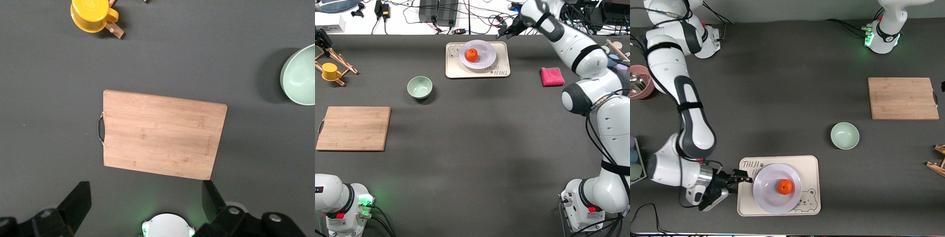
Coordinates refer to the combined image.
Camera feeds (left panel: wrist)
[request] Does the board located at 162,141 measure less than 450 millimetres from side to side?
[reply] Yes
